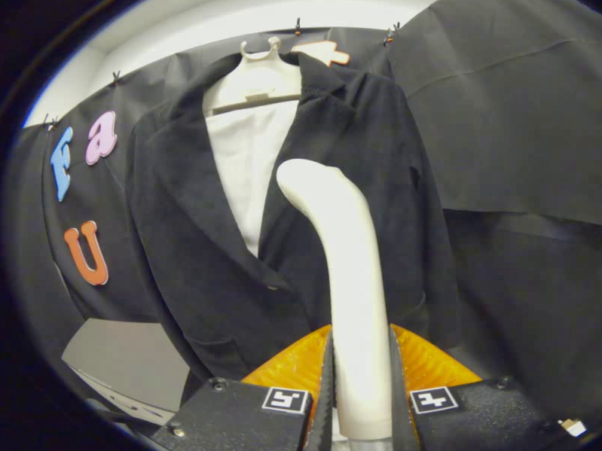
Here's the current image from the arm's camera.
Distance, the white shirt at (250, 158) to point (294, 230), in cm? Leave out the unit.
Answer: 10.8
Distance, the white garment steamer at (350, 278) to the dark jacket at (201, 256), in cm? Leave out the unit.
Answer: 20.0
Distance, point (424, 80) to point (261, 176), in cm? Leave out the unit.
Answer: 63.6
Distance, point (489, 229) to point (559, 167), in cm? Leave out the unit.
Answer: 24.1
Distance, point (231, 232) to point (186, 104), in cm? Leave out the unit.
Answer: 19.6
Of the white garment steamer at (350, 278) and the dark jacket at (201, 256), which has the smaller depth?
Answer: white garment steamer
